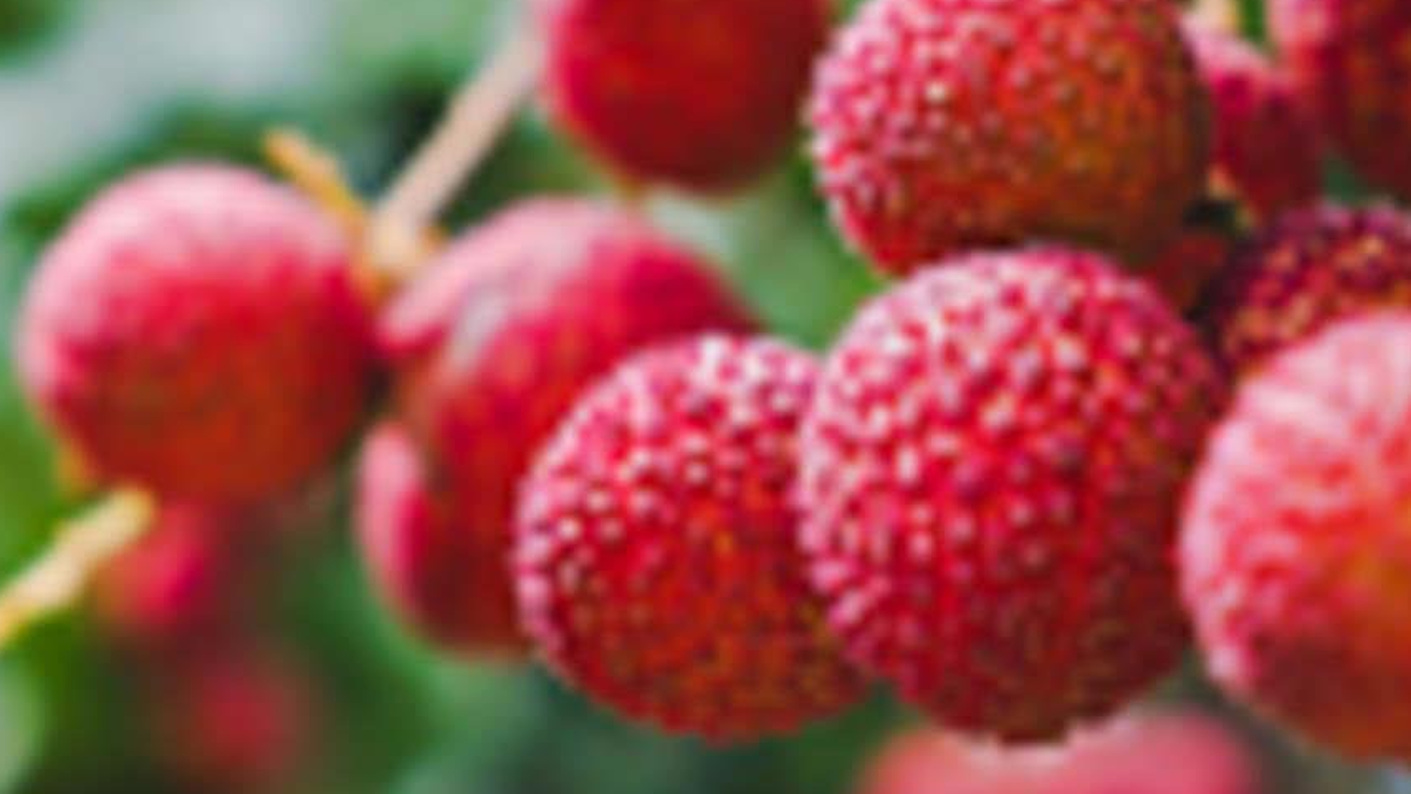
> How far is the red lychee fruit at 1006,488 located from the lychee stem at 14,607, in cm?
10.9
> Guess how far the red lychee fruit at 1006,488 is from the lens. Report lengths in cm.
31.7
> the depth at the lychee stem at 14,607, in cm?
39.4
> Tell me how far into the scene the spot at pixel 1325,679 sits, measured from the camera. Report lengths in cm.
29.3
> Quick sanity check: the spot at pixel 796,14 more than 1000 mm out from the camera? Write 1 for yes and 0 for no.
0
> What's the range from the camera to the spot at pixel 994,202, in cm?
33.7
